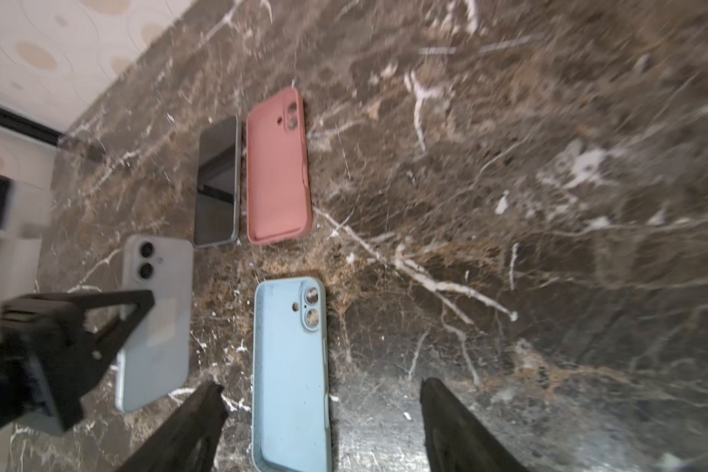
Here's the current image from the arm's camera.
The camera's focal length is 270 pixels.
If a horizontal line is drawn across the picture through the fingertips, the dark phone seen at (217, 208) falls above it.
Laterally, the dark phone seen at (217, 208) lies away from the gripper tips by 12.1 centimetres to the left.
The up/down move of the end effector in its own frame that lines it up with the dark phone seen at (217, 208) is 2.2 centimetres down.
